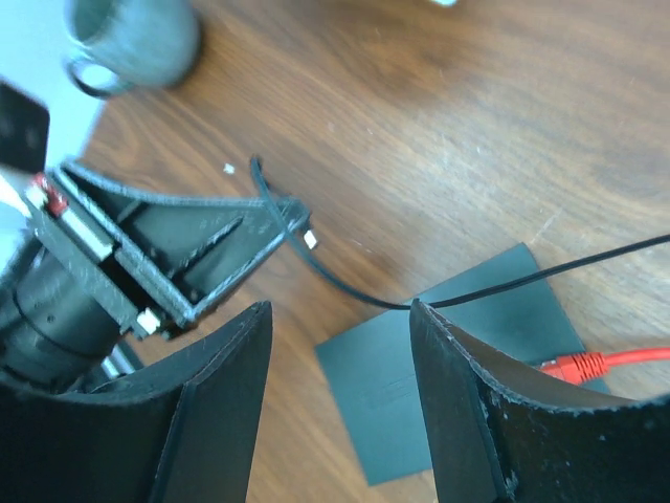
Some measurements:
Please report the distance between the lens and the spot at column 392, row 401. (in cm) 26.8
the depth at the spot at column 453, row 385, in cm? 9.0
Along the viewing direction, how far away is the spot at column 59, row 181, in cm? 19.5
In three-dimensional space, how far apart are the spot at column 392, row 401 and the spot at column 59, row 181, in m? 0.225
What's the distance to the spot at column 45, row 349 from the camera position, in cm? 19.8
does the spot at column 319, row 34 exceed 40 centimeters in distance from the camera No.
